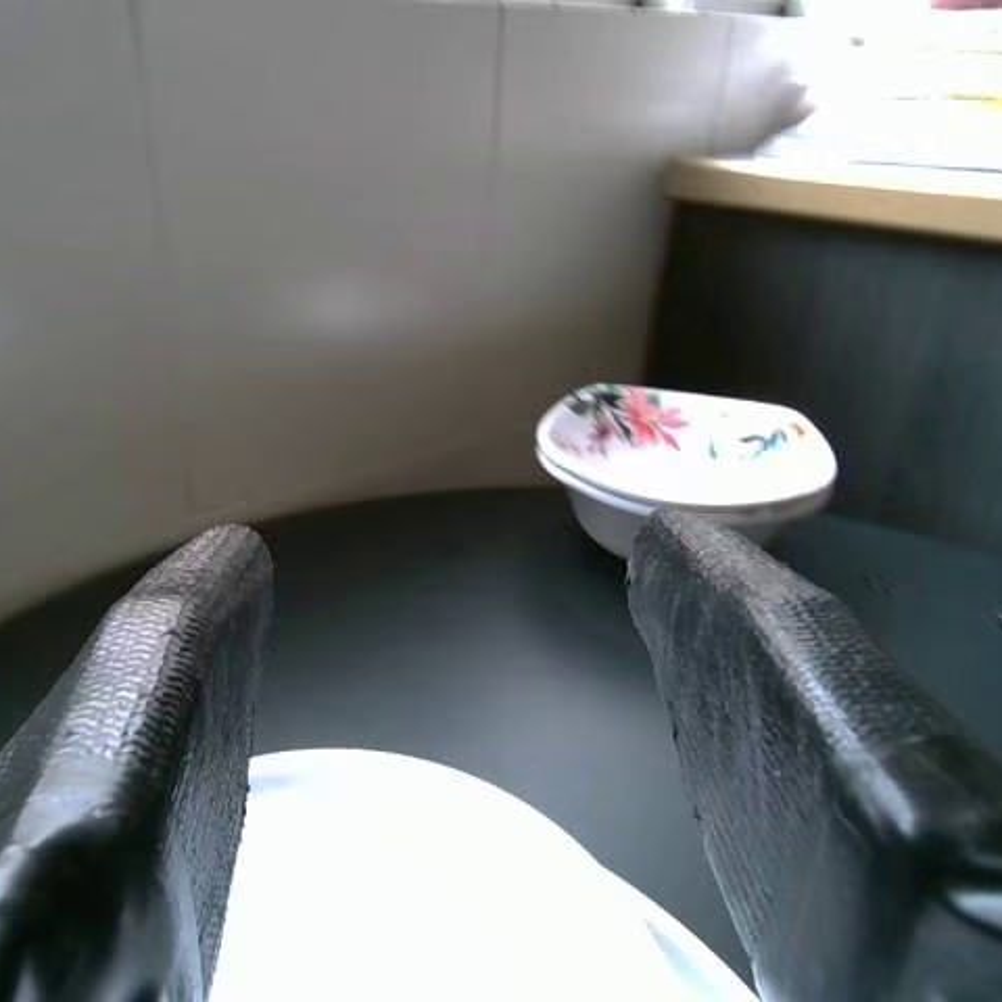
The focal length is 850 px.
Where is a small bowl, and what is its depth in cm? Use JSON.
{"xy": [689, 456], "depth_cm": 43.6}
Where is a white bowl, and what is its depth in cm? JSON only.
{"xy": [422, 854], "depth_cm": 19.8}
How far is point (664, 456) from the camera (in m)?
0.44
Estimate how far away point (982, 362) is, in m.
0.43
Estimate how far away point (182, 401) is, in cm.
40.5
